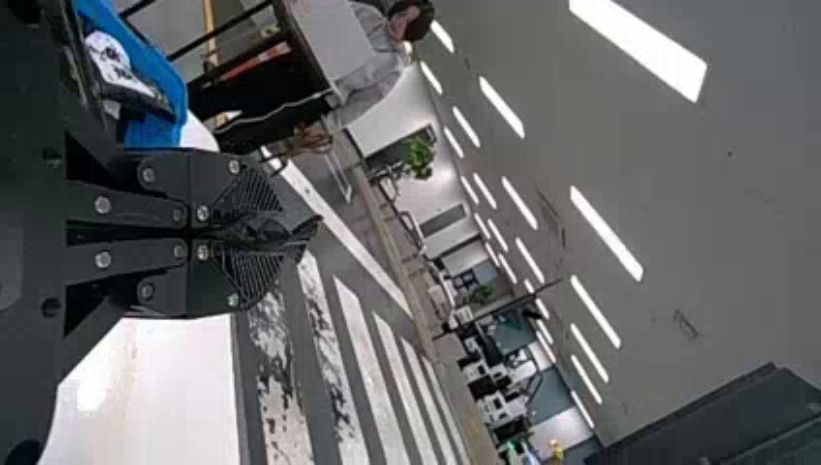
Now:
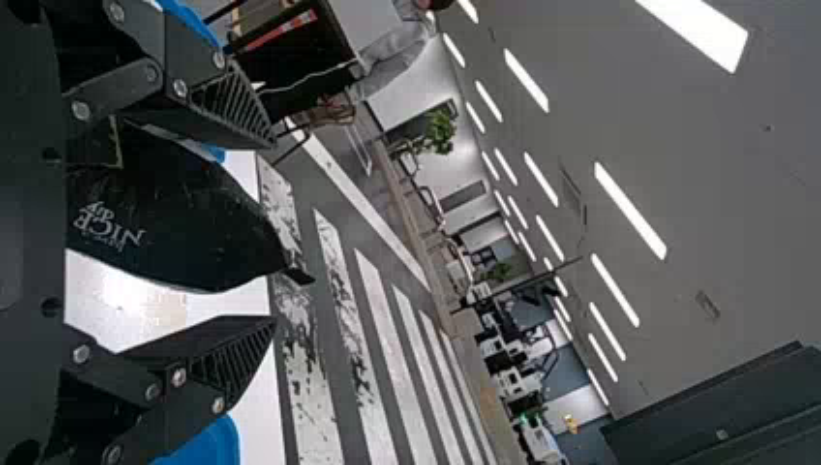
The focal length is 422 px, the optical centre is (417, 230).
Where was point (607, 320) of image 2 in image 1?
[588, 342]
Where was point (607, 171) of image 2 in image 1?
[582, 194]
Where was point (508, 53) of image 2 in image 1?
[483, 80]
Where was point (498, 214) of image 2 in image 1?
[479, 237]
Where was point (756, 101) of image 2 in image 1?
[718, 128]
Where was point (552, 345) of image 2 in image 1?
[536, 368]
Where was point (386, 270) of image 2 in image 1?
[366, 297]
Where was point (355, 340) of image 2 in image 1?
[334, 371]
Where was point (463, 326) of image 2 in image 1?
[446, 351]
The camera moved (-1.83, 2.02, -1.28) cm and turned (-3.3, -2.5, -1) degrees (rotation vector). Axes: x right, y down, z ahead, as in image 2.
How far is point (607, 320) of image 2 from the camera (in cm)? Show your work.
Same point in image 1: (588, 342)
Lens distortion: small
Without the rotation = (588, 342) rotated by (3.3, 2.5, 1) degrees = (605, 321)
Parallax in x = 605 − 607 = -2 px, too small to triangulate
Depth ≈ 739.0 cm
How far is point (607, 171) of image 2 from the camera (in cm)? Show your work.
Same point in image 1: (582, 194)
Lens distortion: small
Without the rotation = (582, 194) rotated by (3.3, 2.5, 1) degrees = (606, 172)
Parallax in x = 606 − 607 = -1 px, too small to triangulate
Depth ≈ 466.8 cm
